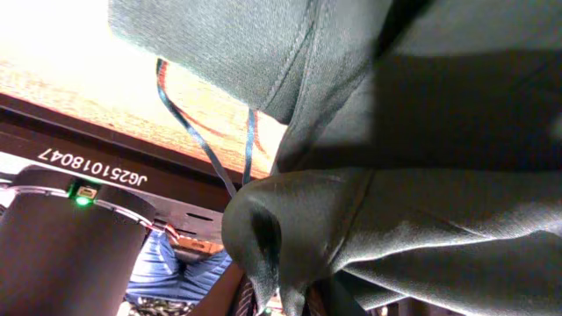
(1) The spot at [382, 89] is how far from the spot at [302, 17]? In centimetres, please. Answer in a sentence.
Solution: It comes to 3.4 cm.
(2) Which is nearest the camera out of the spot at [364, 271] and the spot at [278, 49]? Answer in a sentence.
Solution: The spot at [278, 49] is nearer.
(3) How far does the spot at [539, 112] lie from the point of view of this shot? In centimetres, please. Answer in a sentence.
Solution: That's 8.9 cm.
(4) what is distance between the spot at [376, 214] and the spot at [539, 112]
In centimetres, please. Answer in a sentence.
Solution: I'd say 6.1 cm.
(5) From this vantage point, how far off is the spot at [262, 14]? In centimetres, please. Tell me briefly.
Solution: About 7.4 cm.
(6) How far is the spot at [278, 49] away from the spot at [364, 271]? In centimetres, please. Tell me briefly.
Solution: Best guess: 8.5 cm.
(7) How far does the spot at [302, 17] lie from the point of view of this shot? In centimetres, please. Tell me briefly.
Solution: Maybe 7.3 cm.
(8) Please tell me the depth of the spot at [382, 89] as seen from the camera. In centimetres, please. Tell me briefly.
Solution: Depth: 8.8 cm.
